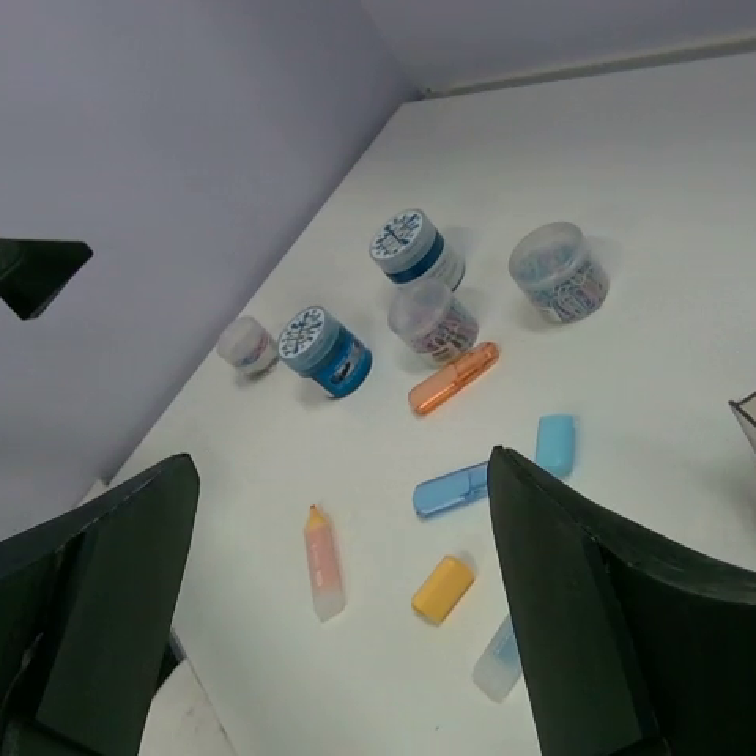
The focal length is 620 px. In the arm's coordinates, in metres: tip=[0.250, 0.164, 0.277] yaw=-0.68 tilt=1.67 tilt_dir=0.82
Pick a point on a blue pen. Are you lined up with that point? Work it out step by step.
Blue pen: at (463, 487)
Where the gripper would land if lowered vertically: (674, 741)
Gap right in the image ~ -0.081 m
Gap up in the image ~ 0.175 m
Image right, in the arm's axes = (cos(yaw), sin(yaw)) = (cos(-0.68), sin(-0.68)) = (0.778, -0.629)
Image up, in the arm's axes = (-sin(yaw), cos(yaw)) = (0.629, 0.778)
Move = gap right * image right + gap up * image up = -0.081 * (0.778, -0.629) + 0.175 * (0.629, 0.778) = (0.047, 0.187) m
New position = tip + move = (0.250, 0.164) + (0.047, 0.187) = (0.297, 0.351) m
Length of the move = sqrt(0.047**2 + 0.187**2) = 0.193 m
Lined up (within 0.02 m)? 0.193 >= 0.02, so no
